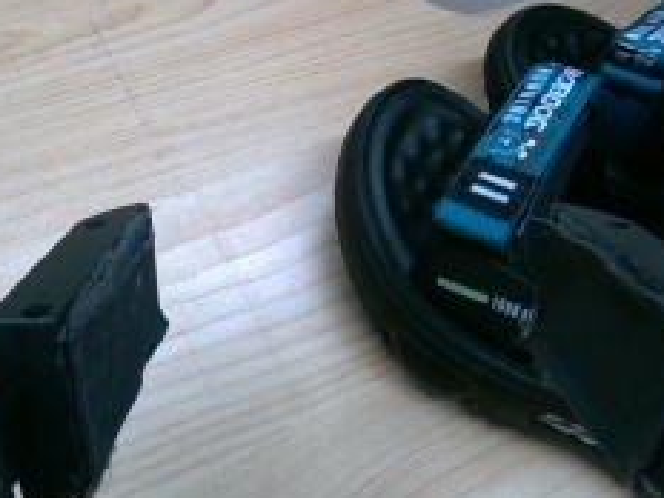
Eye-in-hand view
Any idea how far the surface at (247, 413) is from the surface at (416, 281)? Use centimetres. Digits only.
Answer: 6.0
Any idea how far the surface at (642, 144) is from the surface at (101, 496)? Use centimetres. Digits only.
Answer: 18.6
Any idea how far the surface at (462, 247) is from the surface at (362, 419)? Use centimetres. Digits only.
Answer: 5.7
I need to know which is nearer the camera, the surface at (462, 247) or the surface at (642, 144).
Answer: surface at (462, 247)
